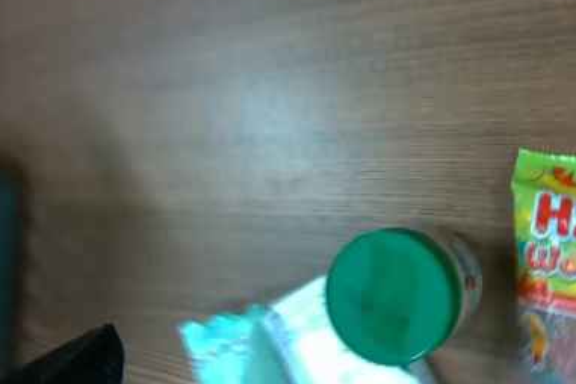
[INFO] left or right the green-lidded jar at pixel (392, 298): Right
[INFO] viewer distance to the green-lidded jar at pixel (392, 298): 23.6 centimeters
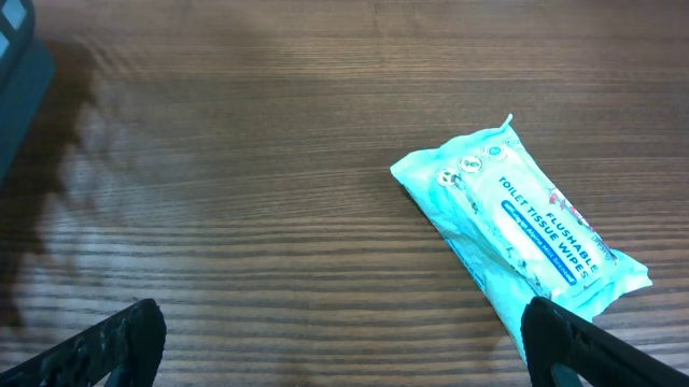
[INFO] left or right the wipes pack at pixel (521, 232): Right
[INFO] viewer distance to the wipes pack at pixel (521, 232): 17.7 centimeters
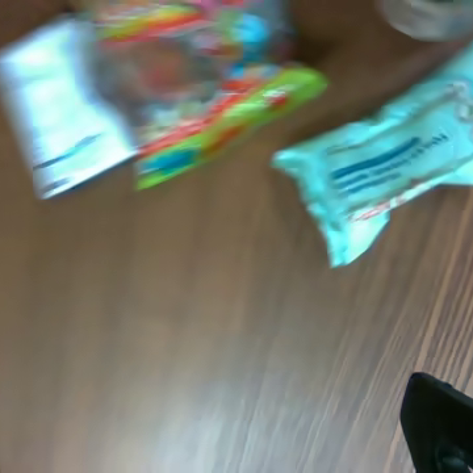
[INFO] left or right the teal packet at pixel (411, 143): Right
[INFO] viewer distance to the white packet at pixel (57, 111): 33.1 centimeters
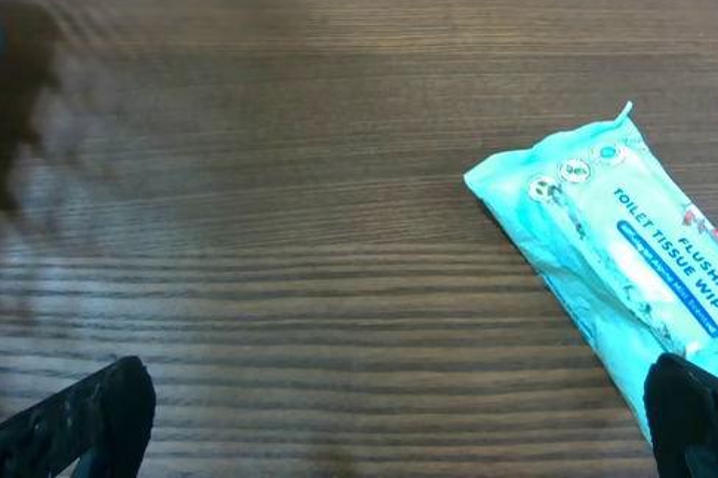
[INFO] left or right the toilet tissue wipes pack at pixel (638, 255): Right
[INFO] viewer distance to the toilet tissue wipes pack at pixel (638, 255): 17.9 centimeters
